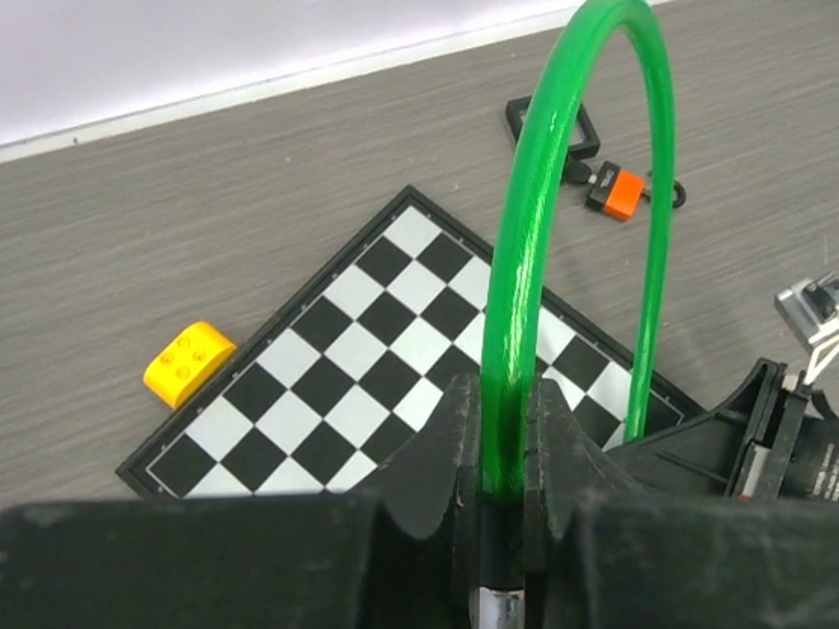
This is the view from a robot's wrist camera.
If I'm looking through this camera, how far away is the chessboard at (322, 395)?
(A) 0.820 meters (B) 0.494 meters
B
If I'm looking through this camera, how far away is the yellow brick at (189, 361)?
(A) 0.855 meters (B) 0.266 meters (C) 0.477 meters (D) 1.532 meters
C
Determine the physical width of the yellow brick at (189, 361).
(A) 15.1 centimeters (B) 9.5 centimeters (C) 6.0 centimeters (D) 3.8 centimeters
D
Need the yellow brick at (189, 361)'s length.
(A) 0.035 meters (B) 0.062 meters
B
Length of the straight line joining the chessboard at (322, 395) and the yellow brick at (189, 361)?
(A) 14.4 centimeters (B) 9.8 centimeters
B
